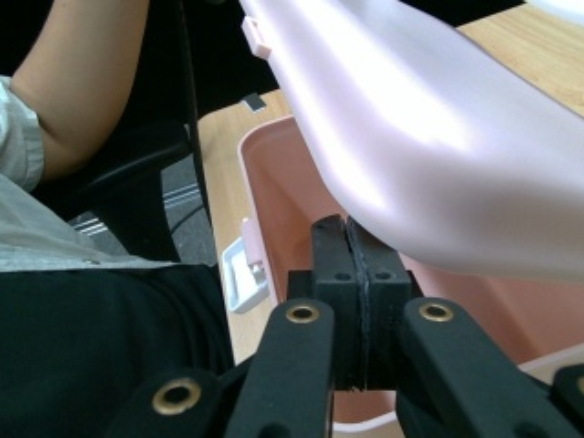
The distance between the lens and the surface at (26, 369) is 9.7 inches.
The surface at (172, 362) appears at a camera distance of 12.1 inches.
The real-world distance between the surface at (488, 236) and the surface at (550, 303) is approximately 8.0 inches.
